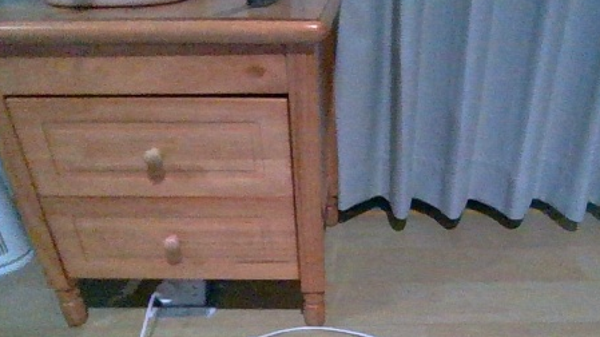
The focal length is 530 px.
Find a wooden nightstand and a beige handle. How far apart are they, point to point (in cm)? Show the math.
Wooden nightstand: at (163, 134), depth ≈ 72.8 cm
Beige handle: at (173, 242), depth ≈ 80.6 cm
Gap in the image plane ≈ 15.0 cm
Depth gap = 80.6 - 72.8 = 7.8 cm
Distance = √(gap in the image plane² + depth gap²) = √(15.0² + 7.8²) = 16.9 cm
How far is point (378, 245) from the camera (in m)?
1.162
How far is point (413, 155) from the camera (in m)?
1.121
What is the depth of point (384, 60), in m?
1.038
